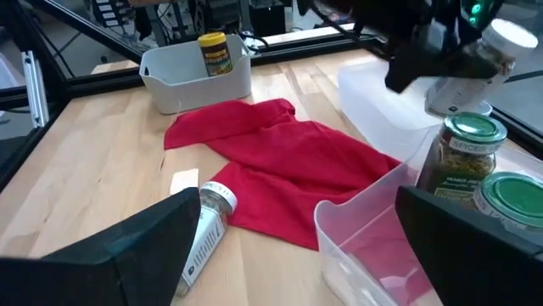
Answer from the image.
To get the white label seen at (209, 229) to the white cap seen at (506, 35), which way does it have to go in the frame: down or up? up
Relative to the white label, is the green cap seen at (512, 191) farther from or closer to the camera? closer
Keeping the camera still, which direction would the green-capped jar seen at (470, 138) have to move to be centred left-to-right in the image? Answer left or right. left
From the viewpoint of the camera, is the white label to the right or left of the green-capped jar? left
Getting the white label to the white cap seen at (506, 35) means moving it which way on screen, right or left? right
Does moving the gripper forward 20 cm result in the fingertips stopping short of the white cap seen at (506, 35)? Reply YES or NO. NO
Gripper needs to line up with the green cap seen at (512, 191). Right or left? right
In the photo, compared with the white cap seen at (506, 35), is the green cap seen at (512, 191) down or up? down
